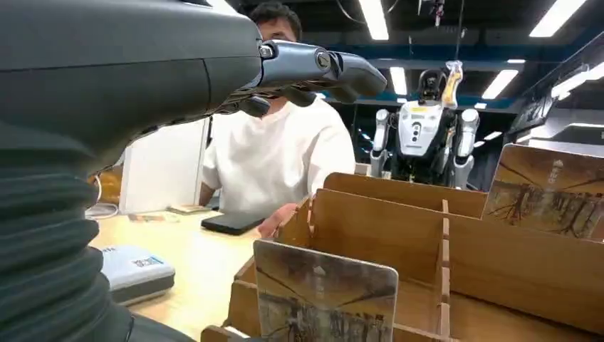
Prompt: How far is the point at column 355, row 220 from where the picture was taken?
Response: Maybe 23.5 cm.

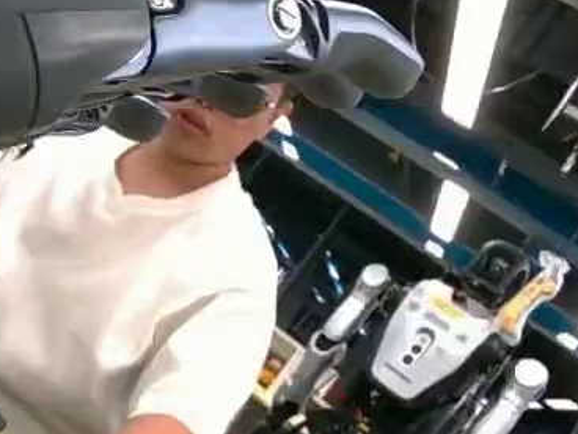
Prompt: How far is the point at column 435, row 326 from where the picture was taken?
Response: Maybe 202.3 cm.

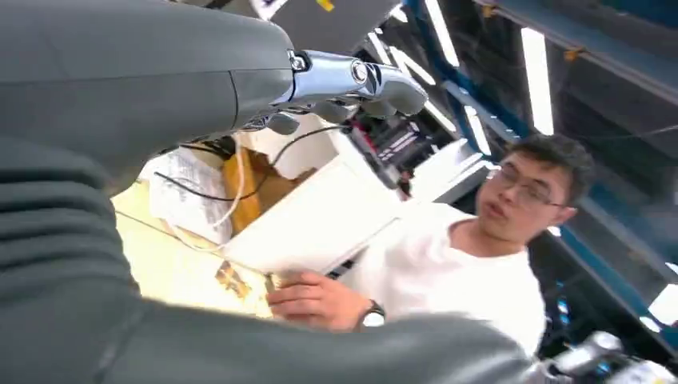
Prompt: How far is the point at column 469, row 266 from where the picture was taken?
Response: Maybe 73.8 cm.

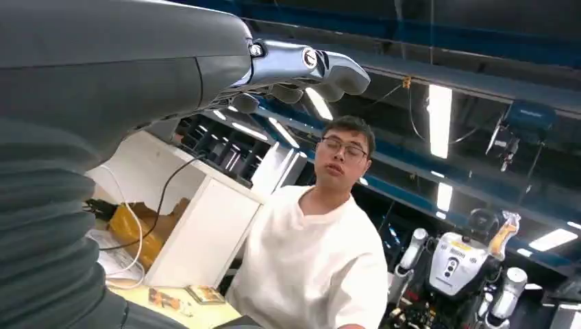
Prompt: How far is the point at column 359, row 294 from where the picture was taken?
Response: Maybe 73.9 cm.

